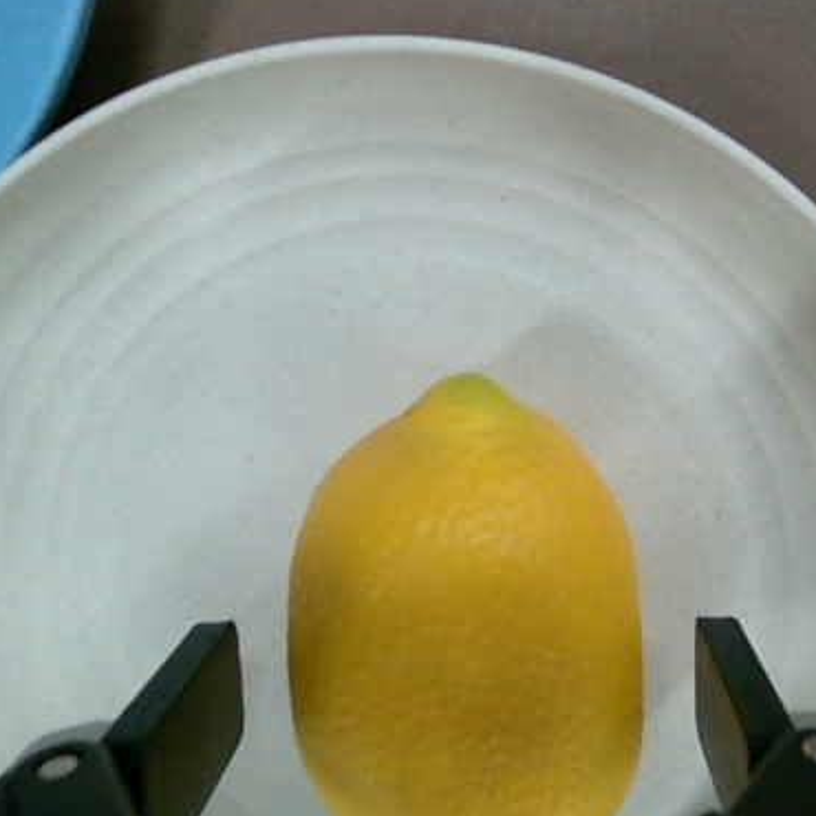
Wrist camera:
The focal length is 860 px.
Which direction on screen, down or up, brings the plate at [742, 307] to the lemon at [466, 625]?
Down.

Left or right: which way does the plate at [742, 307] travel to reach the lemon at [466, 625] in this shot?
Left.

